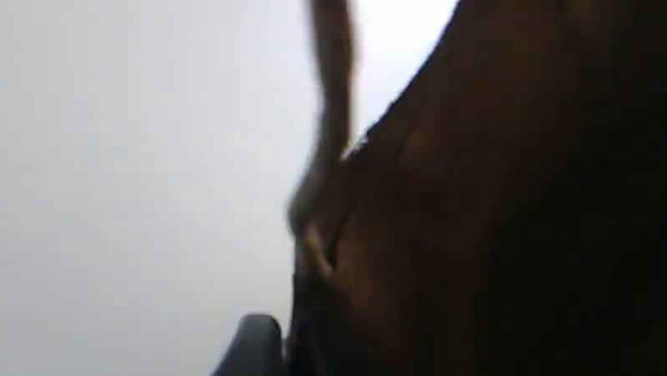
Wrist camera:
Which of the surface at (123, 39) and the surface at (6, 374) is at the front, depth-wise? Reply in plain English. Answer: Depth-wise, of the surface at (123, 39) and the surface at (6, 374), the nearer is the surface at (6, 374).
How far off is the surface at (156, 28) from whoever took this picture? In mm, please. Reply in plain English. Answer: The surface at (156, 28) lies at roughly 403 millimetres from the camera.
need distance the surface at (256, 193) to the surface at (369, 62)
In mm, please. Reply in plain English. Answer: The real-world distance between the surface at (256, 193) and the surface at (369, 62) is approximately 107 millimetres.
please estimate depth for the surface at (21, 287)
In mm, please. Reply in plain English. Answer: Measured from the camera, the surface at (21, 287) is 341 millimetres away.
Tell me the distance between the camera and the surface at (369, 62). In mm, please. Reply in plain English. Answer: The scene depth at the surface at (369, 62) is 435 millimetres.
